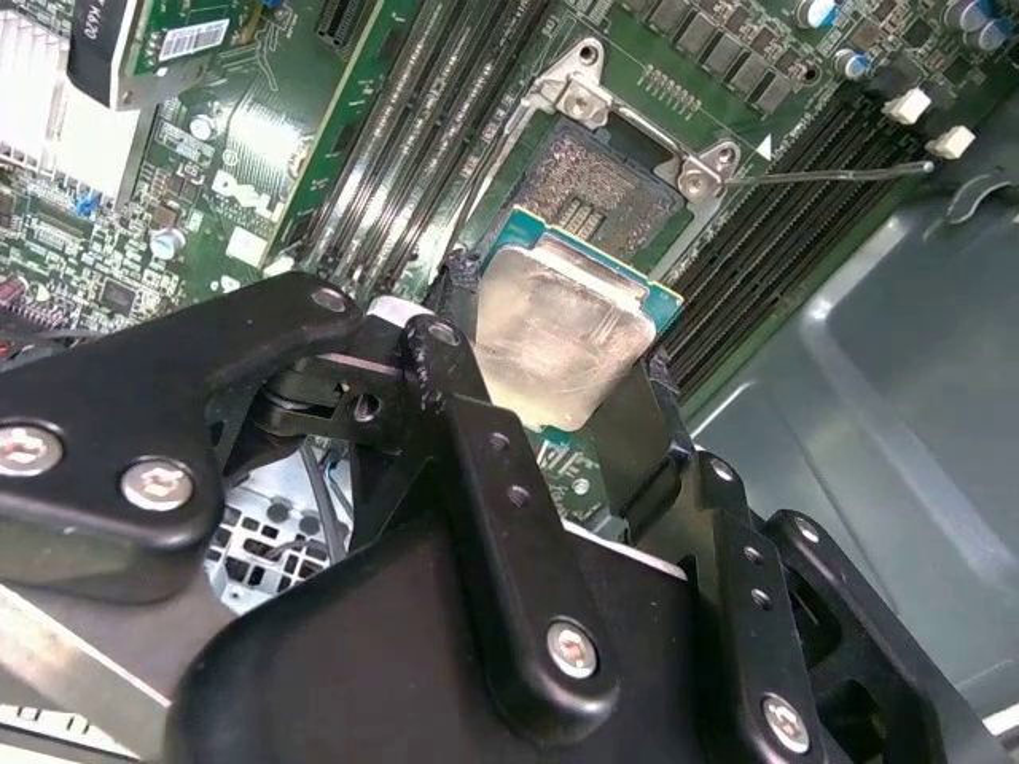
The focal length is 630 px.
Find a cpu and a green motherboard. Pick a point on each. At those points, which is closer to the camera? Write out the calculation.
Cpu: pixel (562, 338), depth ~ 14.7 cm
Green motherboard: pixel (239, 142), depth ~ 20.5 cm
Compare the depths: 14.7 < 20.5
Answer: cpu
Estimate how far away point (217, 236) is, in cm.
22.3
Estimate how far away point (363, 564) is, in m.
0.068
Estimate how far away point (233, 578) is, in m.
0.282
